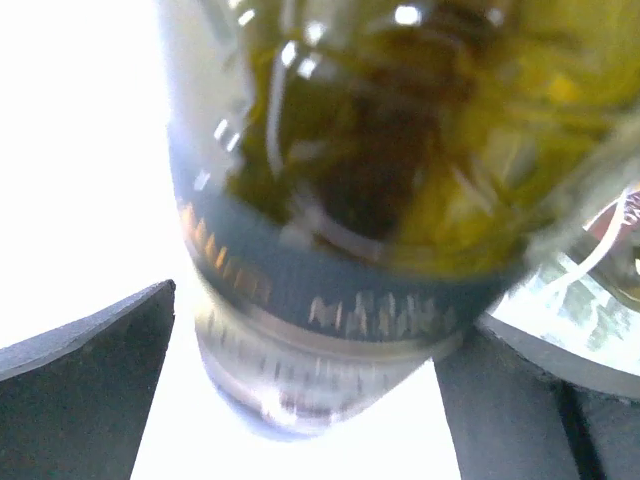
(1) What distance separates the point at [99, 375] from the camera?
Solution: 9.8 centimeters.
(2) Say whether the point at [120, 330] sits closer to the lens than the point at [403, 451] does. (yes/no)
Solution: Yes.
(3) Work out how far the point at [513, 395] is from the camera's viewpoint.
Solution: 8.5 centimeters.
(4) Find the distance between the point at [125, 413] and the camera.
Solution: 11.2 centimeters.
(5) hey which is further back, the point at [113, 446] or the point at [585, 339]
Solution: The point at [585, 339].
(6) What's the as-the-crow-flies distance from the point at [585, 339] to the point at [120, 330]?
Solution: 37.8 centimeters.
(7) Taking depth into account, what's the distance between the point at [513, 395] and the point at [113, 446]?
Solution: 9.4 centimeters.
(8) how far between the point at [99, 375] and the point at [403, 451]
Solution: 52.9 centimeters.
